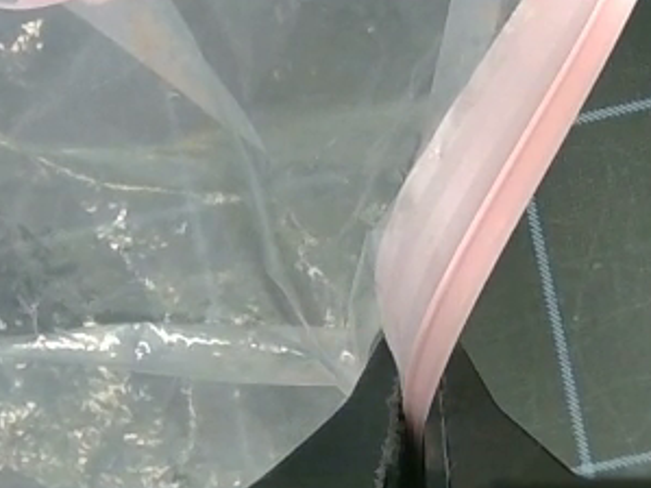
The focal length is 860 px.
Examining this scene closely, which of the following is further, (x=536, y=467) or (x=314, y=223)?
(x=314, y=223)

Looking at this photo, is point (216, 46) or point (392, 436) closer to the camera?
point (392, 436)

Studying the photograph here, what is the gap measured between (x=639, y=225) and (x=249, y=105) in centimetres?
12.4

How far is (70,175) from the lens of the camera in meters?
0.262

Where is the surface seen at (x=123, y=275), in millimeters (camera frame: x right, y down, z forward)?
(-58, 9, 261)

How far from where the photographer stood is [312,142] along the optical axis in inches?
10.15

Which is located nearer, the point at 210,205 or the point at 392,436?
the point at 392,436

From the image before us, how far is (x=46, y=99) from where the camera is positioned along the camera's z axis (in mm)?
261

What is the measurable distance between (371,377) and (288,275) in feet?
0.446

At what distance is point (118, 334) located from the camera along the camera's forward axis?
0.262 meters

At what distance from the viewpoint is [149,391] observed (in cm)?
26.3

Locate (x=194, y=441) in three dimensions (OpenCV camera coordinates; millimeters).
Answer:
(-38, 59, 264)

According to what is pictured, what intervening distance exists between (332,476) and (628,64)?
0.209m

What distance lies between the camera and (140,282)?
0.261 metres

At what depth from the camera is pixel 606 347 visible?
258 mm

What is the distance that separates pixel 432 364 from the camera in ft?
0.381

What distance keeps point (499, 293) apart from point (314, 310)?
0.190 feet

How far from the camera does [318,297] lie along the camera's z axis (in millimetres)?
254

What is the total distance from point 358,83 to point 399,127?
0.060 feet

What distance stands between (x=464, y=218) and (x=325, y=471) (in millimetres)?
41

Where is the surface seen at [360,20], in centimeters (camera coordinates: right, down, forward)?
(1.1, -6.7, 25.7)
